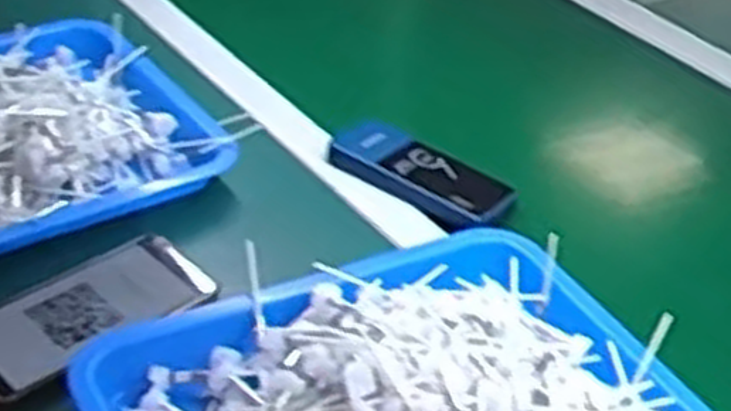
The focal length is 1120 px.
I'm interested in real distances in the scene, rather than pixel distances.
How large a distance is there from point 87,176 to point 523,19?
101.0 centimetres

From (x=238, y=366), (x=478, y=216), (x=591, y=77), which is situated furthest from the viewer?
(x=591, y=77)

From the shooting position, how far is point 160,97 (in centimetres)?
94.4

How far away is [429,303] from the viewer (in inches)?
28.17

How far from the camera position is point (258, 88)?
51.43 inches

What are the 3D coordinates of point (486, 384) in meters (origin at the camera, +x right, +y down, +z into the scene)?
(0.066, 0.099, 0.624)

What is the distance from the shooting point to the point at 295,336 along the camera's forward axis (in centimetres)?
68.2

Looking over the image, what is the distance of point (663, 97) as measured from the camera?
6.403 ft

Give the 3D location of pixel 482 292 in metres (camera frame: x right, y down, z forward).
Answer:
(0.076, 0.057, 0.735)

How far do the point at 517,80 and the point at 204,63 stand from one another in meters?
0.70

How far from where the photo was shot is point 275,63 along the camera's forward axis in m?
1.50

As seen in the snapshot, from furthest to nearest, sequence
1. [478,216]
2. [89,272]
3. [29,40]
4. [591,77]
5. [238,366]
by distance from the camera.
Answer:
1. [591,77]
2. [29,40]
3. [478,216]
4. [89,272]
5. [238,366]

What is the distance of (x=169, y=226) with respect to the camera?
82.3cm

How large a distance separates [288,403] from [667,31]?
92.0cm

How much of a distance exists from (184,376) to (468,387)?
176 millimetres

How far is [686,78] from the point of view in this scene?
6.348 feet

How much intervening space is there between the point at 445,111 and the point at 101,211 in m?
1.00

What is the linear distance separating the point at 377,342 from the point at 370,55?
3.219ft

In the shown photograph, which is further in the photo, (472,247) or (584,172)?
(584,172)

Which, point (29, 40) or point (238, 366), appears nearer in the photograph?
point (238, 366)

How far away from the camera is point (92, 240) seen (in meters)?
0.79

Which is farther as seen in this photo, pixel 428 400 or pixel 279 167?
pixel 279 167

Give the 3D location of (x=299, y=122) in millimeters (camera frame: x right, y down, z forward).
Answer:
(-81, -102, 1370)
